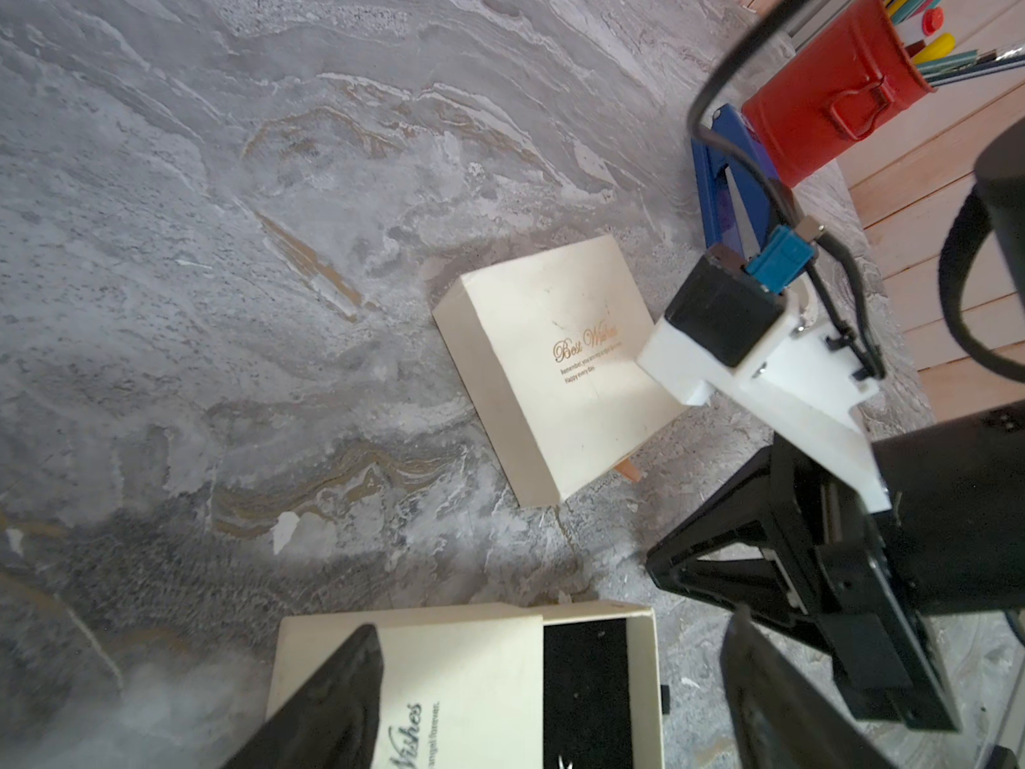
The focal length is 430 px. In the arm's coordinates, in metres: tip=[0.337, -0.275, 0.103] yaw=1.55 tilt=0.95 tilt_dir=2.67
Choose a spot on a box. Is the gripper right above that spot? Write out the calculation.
Box: at (467, 671)
Going straight down, the gripper lands at: (464, 612)
Offset right in the image ≈ 0.002 m
Offset up in the image ≈ -0.015 m
Image right, in the arm's axes = (cos(yaw), sin(yaw)) = (cos(1.55), sin(1.55)) = (0.021, 1.000)
Image up, in the arm's axes = (-sin(yaw), cos(yaw)) = (-1.000, 0.021)
Move = offset right × image right + offset up × image up = 0.002 × (0.021, 1.000) + (-0.015) × (-1.000, 0.021) = (0.015, 0.002) m
New position = tip + move = (0.337, -0.275) + (0.015, 0.002) = (0.352, -0.273) m
Length of the move = √(0.015² + 0.002²) = 0.015 m
Lined up (within 0.02 m)? 0.015 < 0.02, so yes
